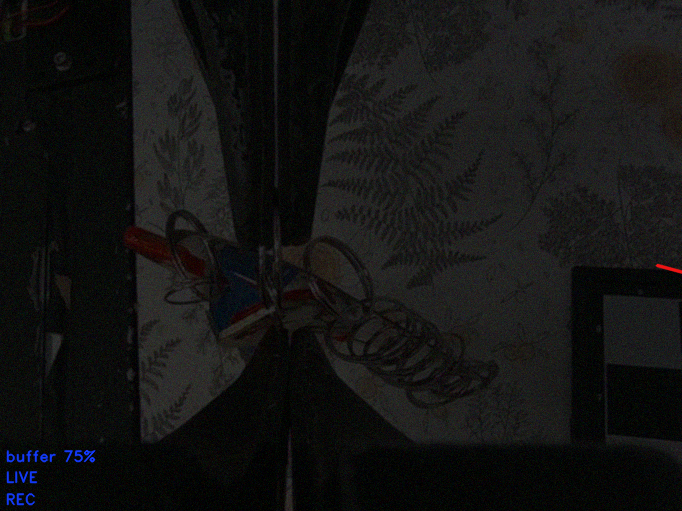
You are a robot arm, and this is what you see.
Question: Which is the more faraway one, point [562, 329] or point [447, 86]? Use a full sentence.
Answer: Of the two, point [562, 329] and point [447, 86], the farther is point [447, 86].

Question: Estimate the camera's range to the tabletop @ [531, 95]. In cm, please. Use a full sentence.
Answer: From the look of it, the tabletop @ [531, 95] is 38.2 centimetres from the camera.

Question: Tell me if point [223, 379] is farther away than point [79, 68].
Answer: No.

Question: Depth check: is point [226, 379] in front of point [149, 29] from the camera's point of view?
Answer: Yes.

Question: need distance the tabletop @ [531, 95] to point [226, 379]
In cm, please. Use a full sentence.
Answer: The distance of the tabletop @ [531, 95] from point [226, 379] is about 25.7 centimetres.

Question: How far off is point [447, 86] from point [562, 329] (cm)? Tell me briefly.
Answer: The Euclidean distance from point [562, 329] to point [447, 86] measures 16.8 centimetres.

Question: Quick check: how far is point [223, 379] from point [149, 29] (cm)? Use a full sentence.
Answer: Point [149, 29] lies at a distance from point [223, 379] of about 26.6 centimetres.

